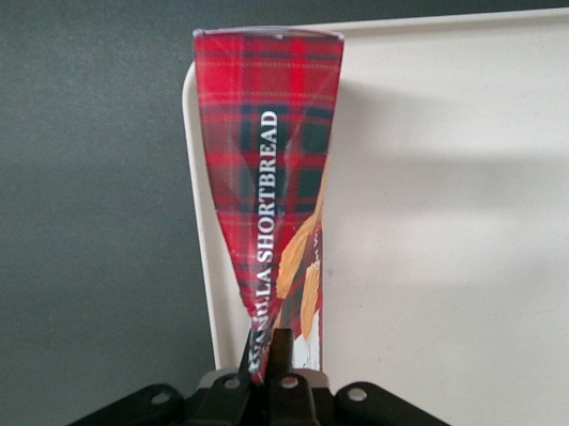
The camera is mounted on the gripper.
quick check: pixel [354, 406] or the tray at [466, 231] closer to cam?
Pixel [354, 406] is the nearer one.
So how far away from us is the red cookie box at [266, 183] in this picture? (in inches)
Depth: 4.6 inches.
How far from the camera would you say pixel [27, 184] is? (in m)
Approximately 0.228 meters.
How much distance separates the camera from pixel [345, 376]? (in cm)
24.5 centimeters.
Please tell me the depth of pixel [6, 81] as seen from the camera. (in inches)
Close to 8.5 inches.
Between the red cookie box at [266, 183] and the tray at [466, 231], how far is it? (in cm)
15.0 centimeters or so.
